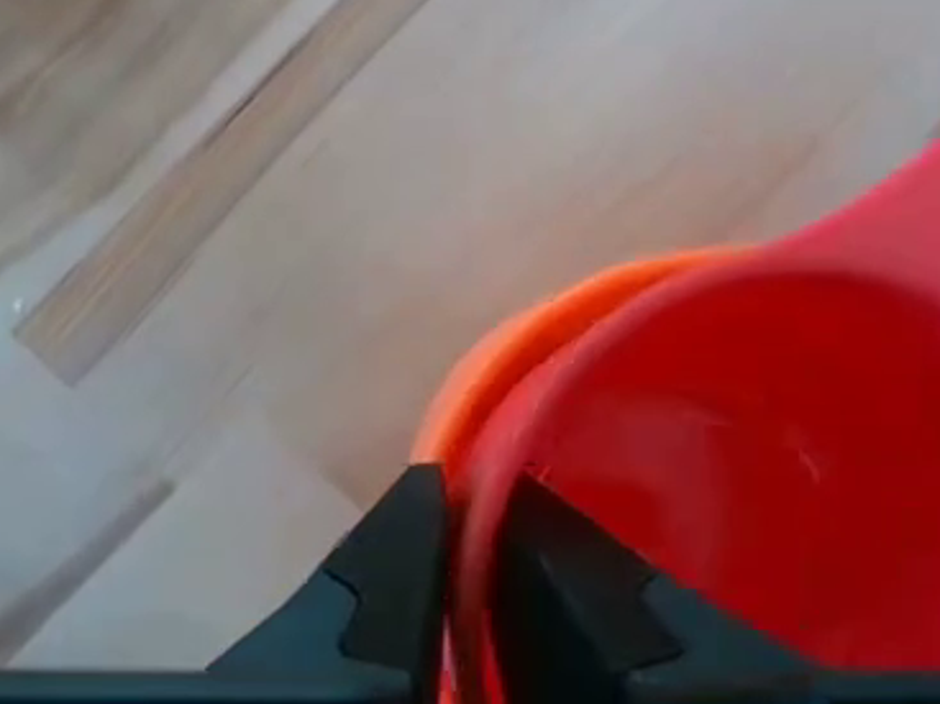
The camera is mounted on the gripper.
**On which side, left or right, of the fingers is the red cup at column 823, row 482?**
right

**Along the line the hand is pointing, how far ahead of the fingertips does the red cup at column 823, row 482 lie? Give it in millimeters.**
28 mm

